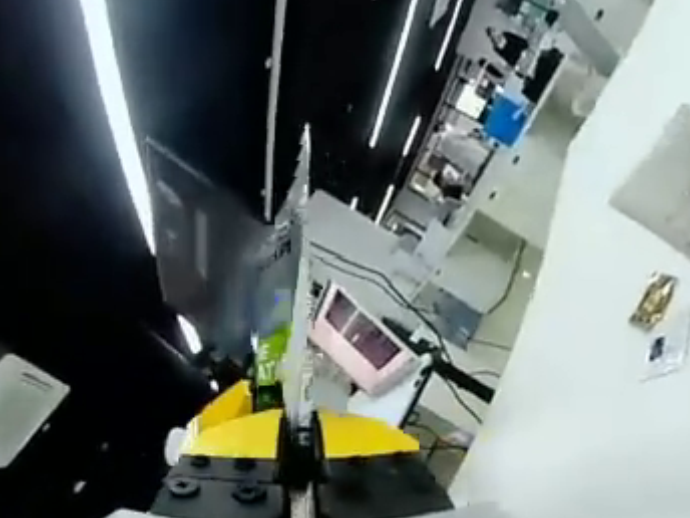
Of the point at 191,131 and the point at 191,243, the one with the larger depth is the point at 191,131.
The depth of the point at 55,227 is 211 centimeters.
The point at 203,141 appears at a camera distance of 300 centimeters.
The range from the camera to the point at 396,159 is 605 centimeters.
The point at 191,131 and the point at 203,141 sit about 18 centimeters from each other.
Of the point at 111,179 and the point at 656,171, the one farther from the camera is the point at 111,179.
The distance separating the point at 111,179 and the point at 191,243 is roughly 191 centimeters.
